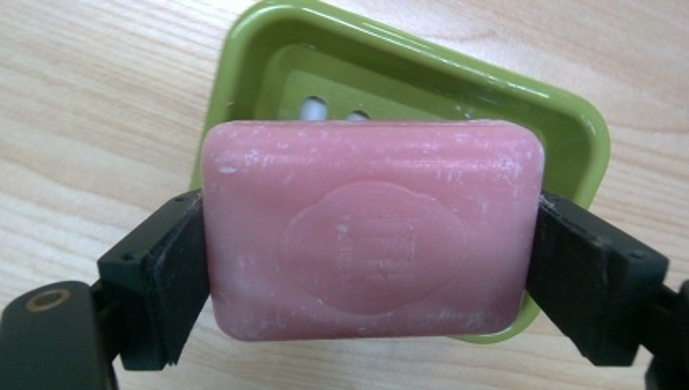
From the image, the width of the pink soap bar @ x=369, y=215 is estimated at 4.5cm.
Measured along its longest side, the pink soap bar @ x=369, y=215 is about 6.7cm.
The pink soap bar @ x=369, y=215 lies at roughly 6.6cm from the camera.
The scene depth at the green soap dish @ x=304, y=51 is 12.0cm.
